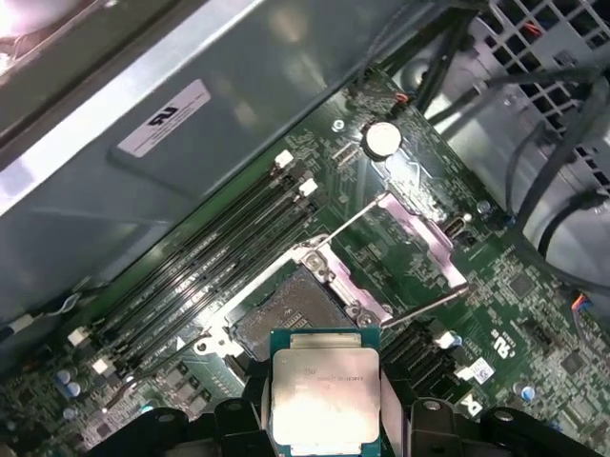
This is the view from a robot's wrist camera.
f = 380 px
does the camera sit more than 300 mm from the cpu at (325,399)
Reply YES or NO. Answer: NO
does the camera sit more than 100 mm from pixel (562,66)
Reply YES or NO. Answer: YES
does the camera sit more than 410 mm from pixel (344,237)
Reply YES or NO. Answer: NO
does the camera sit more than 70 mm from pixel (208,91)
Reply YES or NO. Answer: YES
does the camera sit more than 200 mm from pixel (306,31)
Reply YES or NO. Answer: NO
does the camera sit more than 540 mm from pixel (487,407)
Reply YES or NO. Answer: NO
